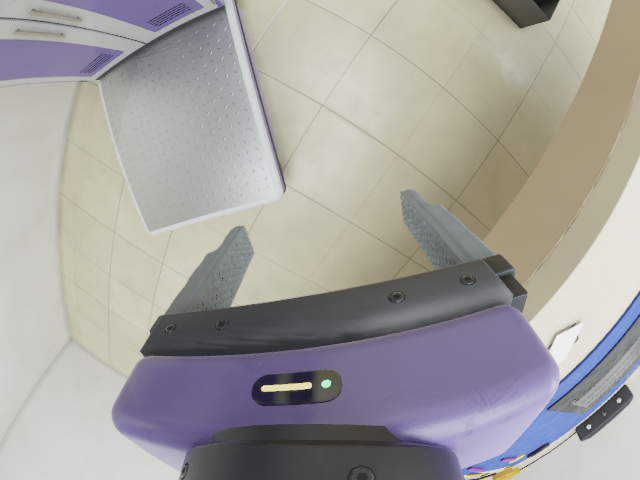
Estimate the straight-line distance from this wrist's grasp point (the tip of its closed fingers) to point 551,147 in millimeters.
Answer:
388

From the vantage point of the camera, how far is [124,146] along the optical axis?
0.659m

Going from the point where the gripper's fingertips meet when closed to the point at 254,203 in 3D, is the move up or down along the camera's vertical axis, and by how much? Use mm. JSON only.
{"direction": "up", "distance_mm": 93}

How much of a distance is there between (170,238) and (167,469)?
67.41 inches

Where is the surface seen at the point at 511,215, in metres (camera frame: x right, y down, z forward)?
(0.285, -0.036, 0.327)

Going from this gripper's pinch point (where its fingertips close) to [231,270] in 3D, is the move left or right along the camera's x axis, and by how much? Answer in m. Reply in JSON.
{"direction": "left", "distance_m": 0.055}

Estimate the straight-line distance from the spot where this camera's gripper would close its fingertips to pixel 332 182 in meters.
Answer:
0.751

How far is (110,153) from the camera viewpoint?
84.3cm

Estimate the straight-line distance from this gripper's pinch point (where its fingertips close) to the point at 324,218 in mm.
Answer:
789

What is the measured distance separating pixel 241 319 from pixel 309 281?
1033 mm

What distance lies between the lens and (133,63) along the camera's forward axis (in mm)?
543

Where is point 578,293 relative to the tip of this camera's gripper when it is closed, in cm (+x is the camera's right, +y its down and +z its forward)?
(31.3, 7.7, 2.8)

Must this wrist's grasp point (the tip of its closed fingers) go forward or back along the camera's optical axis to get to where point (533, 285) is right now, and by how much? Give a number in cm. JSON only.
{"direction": "forward", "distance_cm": 6.0}

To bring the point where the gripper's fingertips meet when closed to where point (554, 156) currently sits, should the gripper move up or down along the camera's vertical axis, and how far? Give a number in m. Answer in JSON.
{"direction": "up", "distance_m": 0.112}

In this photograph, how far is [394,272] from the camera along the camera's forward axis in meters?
1.072

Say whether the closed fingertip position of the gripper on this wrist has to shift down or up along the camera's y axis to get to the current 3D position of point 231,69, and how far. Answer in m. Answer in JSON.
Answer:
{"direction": "up", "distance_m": 0.438}

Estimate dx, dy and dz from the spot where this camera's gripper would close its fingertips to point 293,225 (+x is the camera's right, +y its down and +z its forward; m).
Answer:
(-0.101, -0.042, 0.800)

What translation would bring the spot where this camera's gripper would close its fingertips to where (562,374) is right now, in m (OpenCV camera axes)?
(0.441, 0.258, 0.115)

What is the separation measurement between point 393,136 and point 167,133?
718 mm

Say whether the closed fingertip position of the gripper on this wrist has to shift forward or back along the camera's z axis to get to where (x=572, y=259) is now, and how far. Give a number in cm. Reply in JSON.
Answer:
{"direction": "forward", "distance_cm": 2.0}
